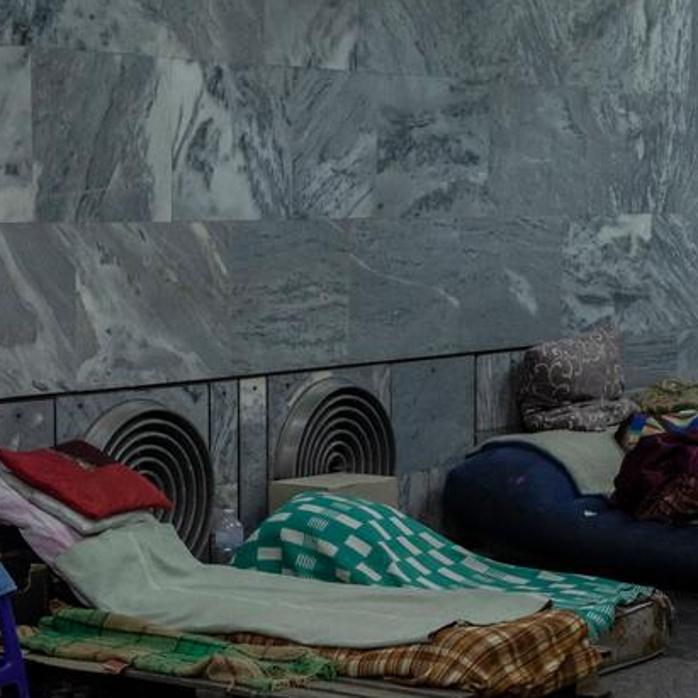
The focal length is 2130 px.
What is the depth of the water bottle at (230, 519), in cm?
848.4
